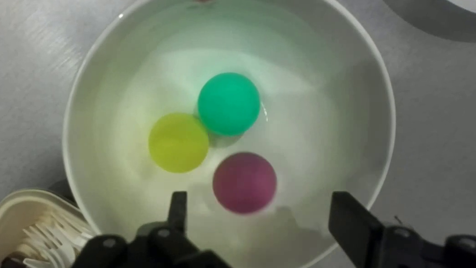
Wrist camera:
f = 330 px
- the purple ball seen at x=245, y=183 est. width (m): 0.045
- the teal ball seen at x=228, y=103 width across (m): 0.040
- breadth of the yellow ball seen at x=178, y=143 (m): 0.040
- viewer distance to the white bowl (m): 0.218
- the teal ball seen at x=228, y=103 distance from the purple ball seen at x=245, y=183 (m): 0.058
- the purple ball seen at x=245, y=183 distance from lens (m): 0.229
